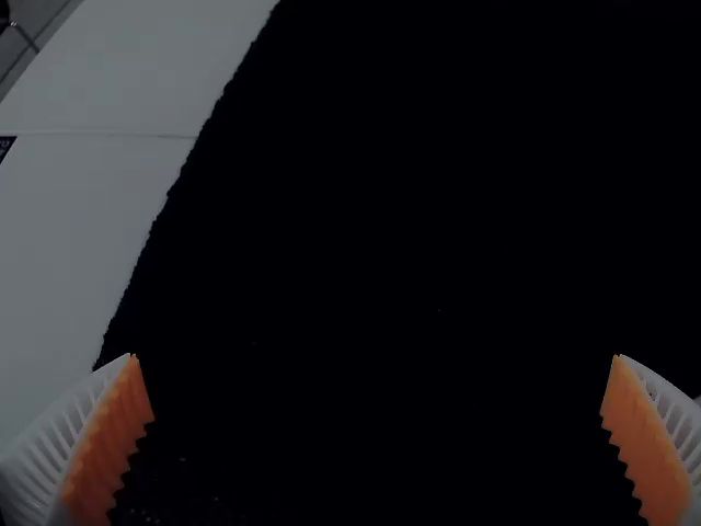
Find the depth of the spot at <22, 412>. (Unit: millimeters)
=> About 221 millimeters.
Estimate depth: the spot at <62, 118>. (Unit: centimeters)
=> About 32.7 centimeters.
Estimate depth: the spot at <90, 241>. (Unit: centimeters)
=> About 27.3 centimeters.
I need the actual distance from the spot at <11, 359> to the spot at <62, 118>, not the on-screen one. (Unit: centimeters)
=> About 17.1 centimeters.
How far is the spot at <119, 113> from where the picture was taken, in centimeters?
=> About 32.5 centimeters.
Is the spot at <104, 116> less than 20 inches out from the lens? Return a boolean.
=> True
